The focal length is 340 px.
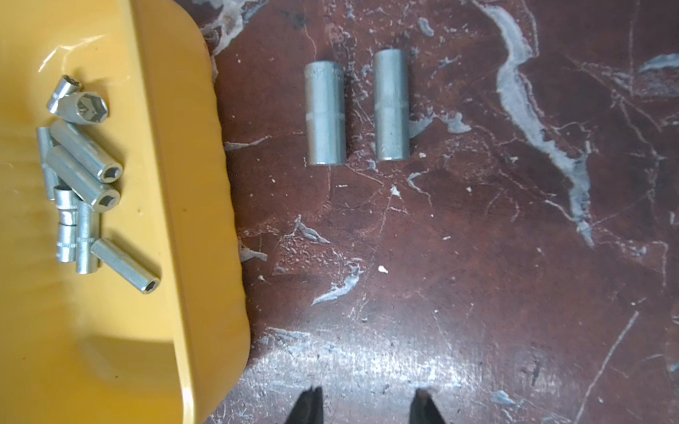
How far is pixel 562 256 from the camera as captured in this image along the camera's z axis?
0.510ft

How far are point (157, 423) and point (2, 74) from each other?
0.22 m

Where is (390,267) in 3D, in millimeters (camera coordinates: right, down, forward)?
(28, 28, 184)

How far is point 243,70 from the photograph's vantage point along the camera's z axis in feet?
0.66

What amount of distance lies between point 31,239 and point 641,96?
0.35 metres

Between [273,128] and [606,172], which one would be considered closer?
[606,172]

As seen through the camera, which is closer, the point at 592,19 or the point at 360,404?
the point at 592,19

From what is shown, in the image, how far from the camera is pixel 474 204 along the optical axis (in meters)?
0.17

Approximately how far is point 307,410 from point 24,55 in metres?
0.28

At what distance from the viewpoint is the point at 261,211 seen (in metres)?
0.21

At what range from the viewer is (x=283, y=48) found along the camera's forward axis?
191 mm

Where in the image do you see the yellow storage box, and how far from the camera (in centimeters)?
(16, 361), 22.4 centimeters

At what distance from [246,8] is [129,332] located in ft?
0.70

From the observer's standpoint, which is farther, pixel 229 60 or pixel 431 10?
pixel 229 60

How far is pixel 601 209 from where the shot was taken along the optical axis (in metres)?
0.15

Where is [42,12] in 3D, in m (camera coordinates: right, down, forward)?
(-0.170, -0.107, 0.209)

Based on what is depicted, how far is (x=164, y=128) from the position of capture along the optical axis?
0.15 meters

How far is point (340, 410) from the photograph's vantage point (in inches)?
7.98
